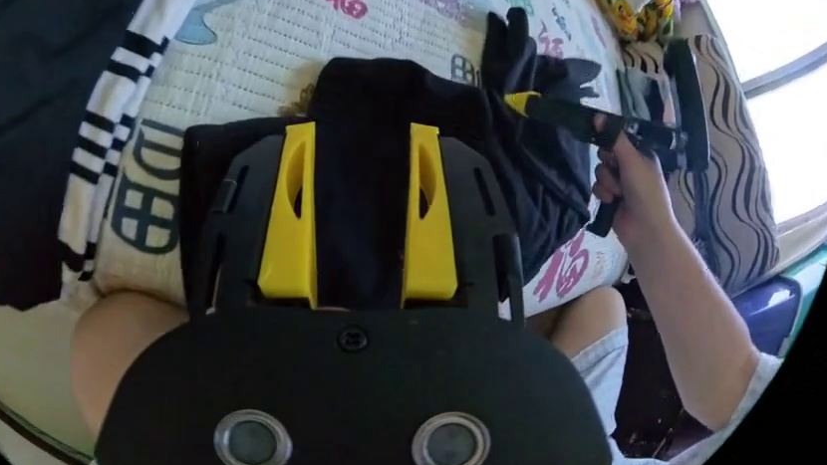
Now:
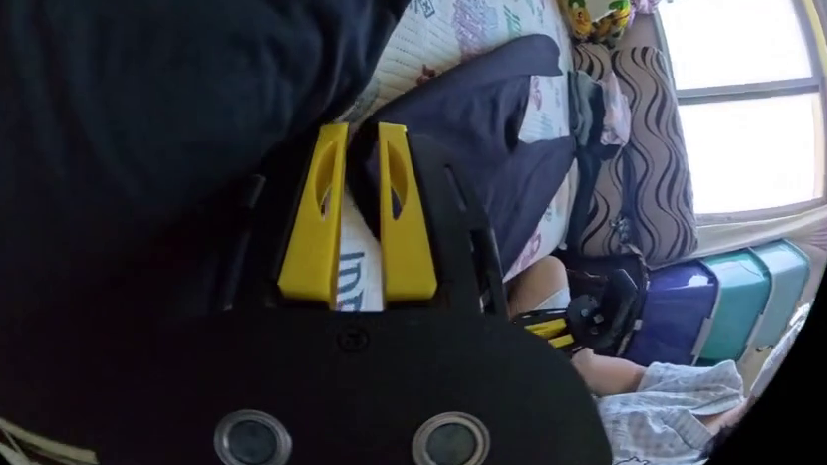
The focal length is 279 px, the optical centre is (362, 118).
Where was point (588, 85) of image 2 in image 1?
[640, 80]
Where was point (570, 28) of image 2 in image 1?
[615, 28]
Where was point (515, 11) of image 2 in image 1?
out of view
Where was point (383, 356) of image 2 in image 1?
on the gripper
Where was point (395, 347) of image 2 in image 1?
on the gripper
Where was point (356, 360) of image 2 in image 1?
on the gripper
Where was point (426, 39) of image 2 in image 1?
out of view
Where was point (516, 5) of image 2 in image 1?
out of view
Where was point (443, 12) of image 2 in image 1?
out of view
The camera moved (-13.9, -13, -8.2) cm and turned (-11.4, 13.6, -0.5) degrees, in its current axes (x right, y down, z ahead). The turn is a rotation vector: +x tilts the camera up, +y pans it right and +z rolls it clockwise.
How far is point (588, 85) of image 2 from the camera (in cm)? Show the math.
Same point in image 1: (640, 80)
Lens distortion: too large to triangulate
Depth ≈ 88.0 cm
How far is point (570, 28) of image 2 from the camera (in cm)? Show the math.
Same point in image 1: (615, 28)
Lens distortion: too large to triangulate
Depth ≈ 110.0 cm
